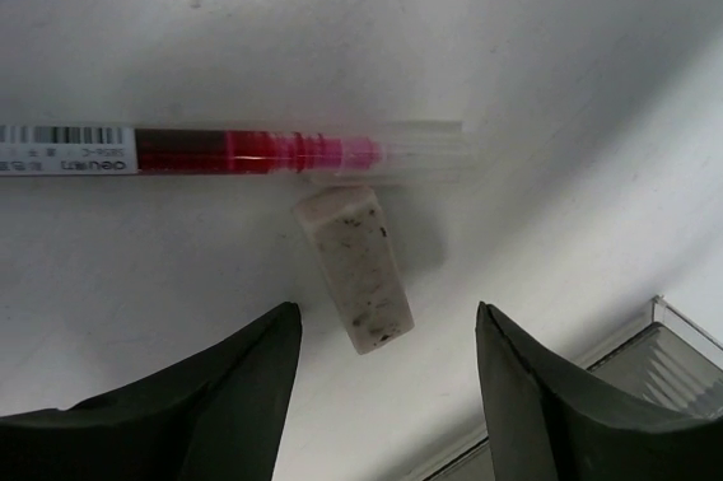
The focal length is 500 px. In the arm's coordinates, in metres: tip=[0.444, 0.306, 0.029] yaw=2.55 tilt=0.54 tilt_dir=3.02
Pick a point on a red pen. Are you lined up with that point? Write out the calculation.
Red pen: pixel (241, 149)
Going straight down, the gripper lands at: (384, 310)
Offset right in the picture ≈ -0.031 m
Offset up in the picture ≈ 0.056 m
Picture right, in the arm's axes = (cos(yaw), sin(yaw)) = (cos(2.55), sin(2.55)) = (-0.830, 0.558)
Picture up, in the arm's axes = (-sin(yaw), cos(yaw)) = (-0.558, -0.830)
Move = offset right * picture right + offset up * picture up = -0.031 * (-0.830, 0.558) + 0.056 * (-0.558, -0.830) = (-0.006, -0.064) m
Target = tip + move = (0.444, 0.306) + (-0.006, -0.064) = (0.438, 0.242) m
Length of the move = sqrt((-0.006)^2 + (-0.064)^2) = 0.064 m
Lined up (within 0.02 m)? 0.064 >= 0.02, so no
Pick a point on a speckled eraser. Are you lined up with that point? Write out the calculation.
Speckled eraser: pixel (358, 270)
Going straight down, the gripper lands at: (384, 310)
Offset right in the picture ≈ -0.007 m
Offset up in the picture ≈ 0.017 m
Picture right, in the arm's axes = (cos(yaw), sin(yaw)) = (cos(2.55), sin(2.55)) = (-0.830, 0.558)
Picture up, in the arm's axes = (-sin(yaw), cos(yaw)) = (-0.558, -0.830)
Move = offset right * picture right + offset up * picture up = -0.007 * (-0.830, 0.558) + 0.017 * (-0.558, -0.830) = (-0.004, -0.018) m
Target = tip + move = (0.444, 0.306) + (-0.004, -0.018) = (0.440, 0.288) m
Length of the move = sqrt((-0.004)^2 + (-0.018)^2) = 0.018 m
Lined up (within 0.02 m)? 0.018 < 0.02, so yes
